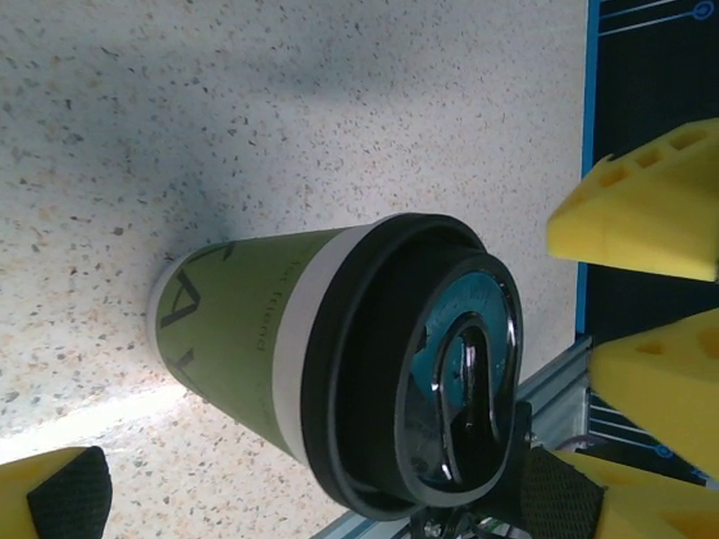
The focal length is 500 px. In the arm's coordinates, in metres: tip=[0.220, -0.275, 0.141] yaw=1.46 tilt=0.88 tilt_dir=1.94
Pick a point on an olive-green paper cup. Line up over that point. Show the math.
Olive-green paper cup: pixel (246, 332)
Spot straight below the gripper: (58, 357)
Offset right in the image ~ 0.023 m
Offset up in the image ~ 0.017 m
Image right, in the arm's axes = (cos(yaw), sin(yaw)) = (cos(1.46), sin(1.46)) = (0.111, 0.994)
Image up, in the arm's axes = (-sin(yaw), cos(yaw)) = (-0.994, 0.111)
Move = offset right * image right + offset up * image up = 0.023 * (0.111, 0.994) + 0.017 * (-0.994, 0.111) = (-0.014, 0.025) m
Target = tip + move = (0.220, -0.275) + (-0.014, 0.025) = (0.206, -0.250) m
Length of the move = sqrt((-0.014)**2 + 0.025**2) = 0.029 m
Lined up before the move (within 0.02 m)? 0.029 >= 0.02, so no
